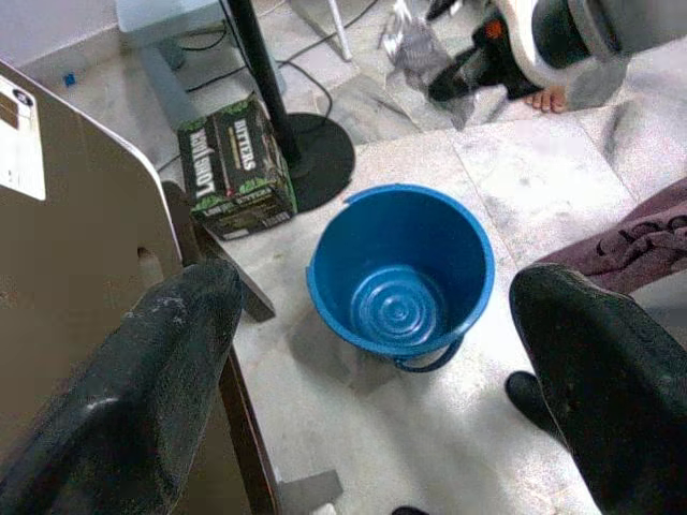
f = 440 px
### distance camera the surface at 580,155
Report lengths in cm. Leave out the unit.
95.4

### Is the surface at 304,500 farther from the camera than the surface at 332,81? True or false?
False.

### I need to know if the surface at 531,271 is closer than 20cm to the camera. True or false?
True.

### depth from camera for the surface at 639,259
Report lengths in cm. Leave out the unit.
58.5

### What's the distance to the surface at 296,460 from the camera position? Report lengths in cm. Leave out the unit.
75.0

